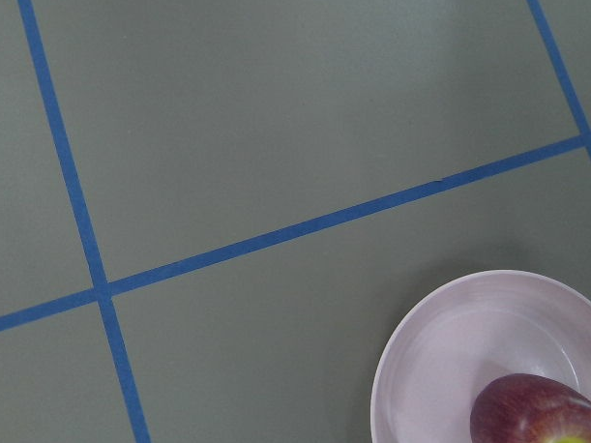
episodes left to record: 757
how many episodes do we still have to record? There are 757 episodes left to record.
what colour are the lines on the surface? The lines are blue.
Depth to the plate @ column 443, row 357, please. (in centimetres) Roughly is fine. 34
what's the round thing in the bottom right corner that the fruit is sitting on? It's a shallow plate or dish.
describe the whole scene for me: A grey surface is marked off with blue lines that cross each other. A pale pink plate sits at the bottom right, partly cut off by the frame, with a dark red and yellow fruit on it that looks like an apple. The rest of the surface is empty.
